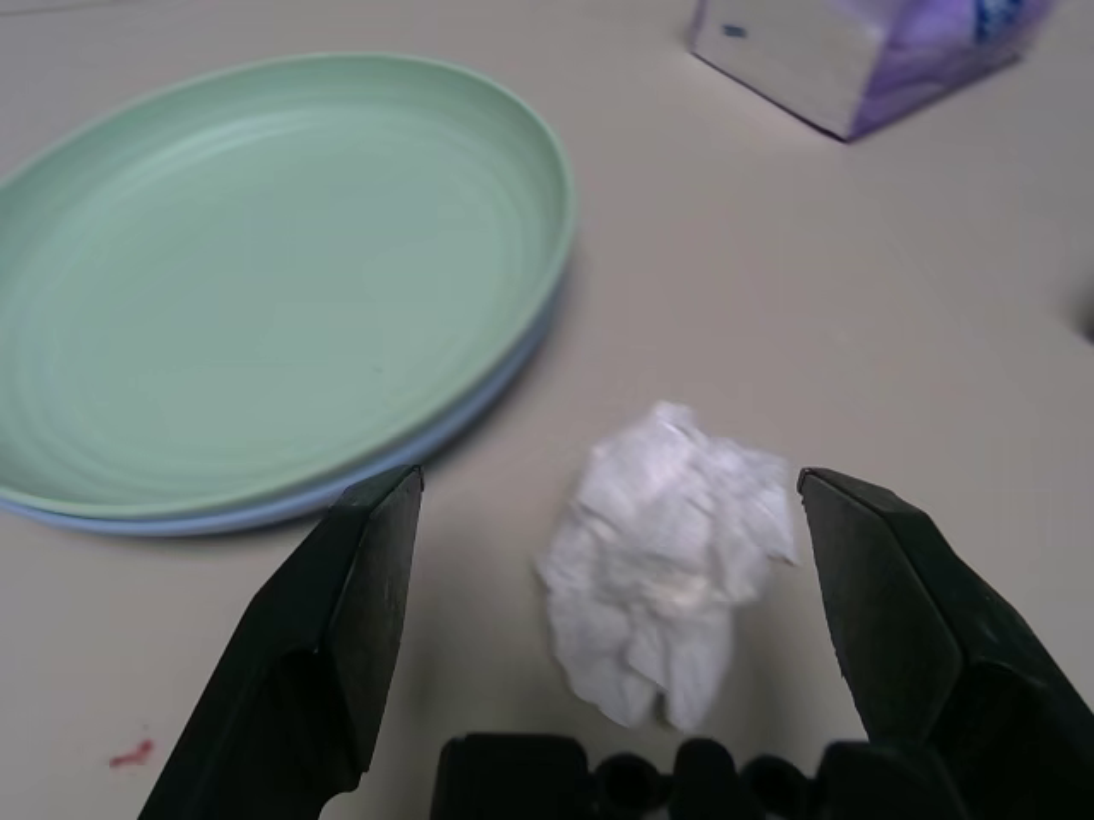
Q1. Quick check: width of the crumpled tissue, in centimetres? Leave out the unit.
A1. 4.4

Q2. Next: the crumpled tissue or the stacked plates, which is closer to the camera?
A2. crumpled tissue

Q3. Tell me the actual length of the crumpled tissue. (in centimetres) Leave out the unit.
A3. 6.8

